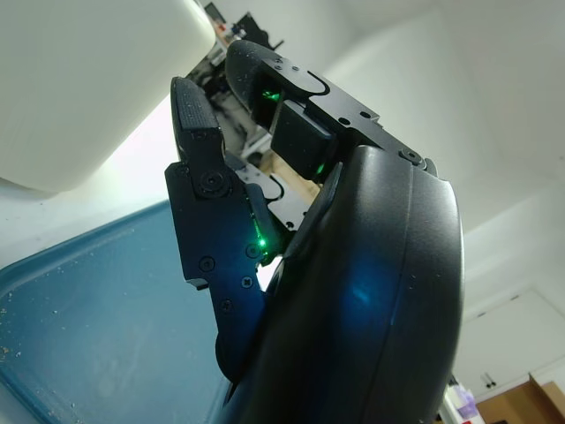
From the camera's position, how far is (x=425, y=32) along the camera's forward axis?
10.534 ft

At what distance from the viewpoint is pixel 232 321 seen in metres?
0.07

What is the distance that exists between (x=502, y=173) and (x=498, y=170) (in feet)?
0.21

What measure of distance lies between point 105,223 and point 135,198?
51 mm

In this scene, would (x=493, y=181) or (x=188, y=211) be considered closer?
(x=188, y=211)

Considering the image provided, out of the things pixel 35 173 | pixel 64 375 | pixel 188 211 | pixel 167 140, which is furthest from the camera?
pixel 167 140

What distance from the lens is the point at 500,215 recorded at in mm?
3411

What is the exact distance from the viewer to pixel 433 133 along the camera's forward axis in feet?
11.58

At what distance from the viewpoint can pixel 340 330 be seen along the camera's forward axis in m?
0.05

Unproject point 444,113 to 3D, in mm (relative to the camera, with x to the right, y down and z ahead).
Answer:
(2235, -1222, 3436)

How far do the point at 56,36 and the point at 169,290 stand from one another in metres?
0.19

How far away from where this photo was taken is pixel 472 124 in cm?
343.2

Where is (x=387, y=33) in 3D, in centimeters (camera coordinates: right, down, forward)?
(145.8, -220.6, 333.5)

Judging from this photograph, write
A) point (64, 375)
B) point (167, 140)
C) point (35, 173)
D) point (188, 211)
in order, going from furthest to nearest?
point (167, 140) > point (35, 173) > point (64, 375) > point (188, 211)

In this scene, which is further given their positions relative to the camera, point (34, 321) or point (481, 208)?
point (481, 208)

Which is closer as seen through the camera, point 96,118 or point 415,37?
point 96,118

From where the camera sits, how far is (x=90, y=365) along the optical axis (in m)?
0.15

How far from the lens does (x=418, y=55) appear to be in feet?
10.86

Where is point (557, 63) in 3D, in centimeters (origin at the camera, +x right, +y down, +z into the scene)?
(237.1, -120.1, 208.7)

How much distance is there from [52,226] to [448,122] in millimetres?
4246

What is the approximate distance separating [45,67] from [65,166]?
65 millimetres

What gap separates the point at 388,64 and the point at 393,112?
602 millimetres

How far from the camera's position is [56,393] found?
131mm
